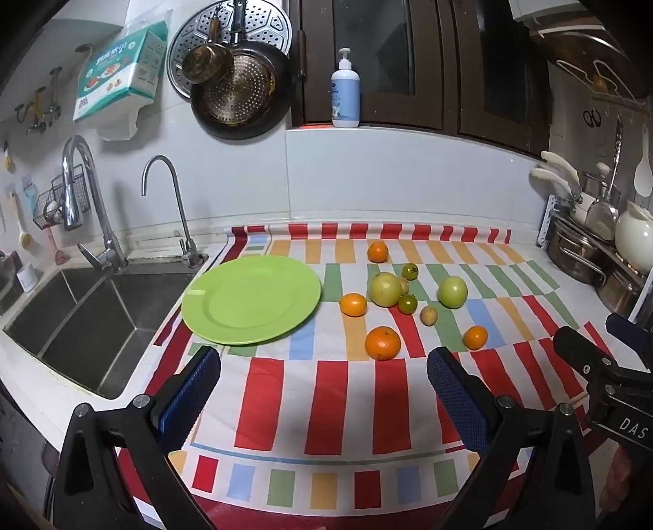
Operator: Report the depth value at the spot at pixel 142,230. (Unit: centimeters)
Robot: roughly 56.6 centimeters
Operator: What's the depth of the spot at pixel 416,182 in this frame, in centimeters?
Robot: roughly 50.6 centimeters
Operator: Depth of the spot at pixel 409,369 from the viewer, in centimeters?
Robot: roughly 26.7 centimeters
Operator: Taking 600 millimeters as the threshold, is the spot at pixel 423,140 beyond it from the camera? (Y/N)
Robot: N
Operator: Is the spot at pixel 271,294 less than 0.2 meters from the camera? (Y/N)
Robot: N
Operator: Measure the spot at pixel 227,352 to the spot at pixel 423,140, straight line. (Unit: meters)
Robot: roughly 0.539 meters
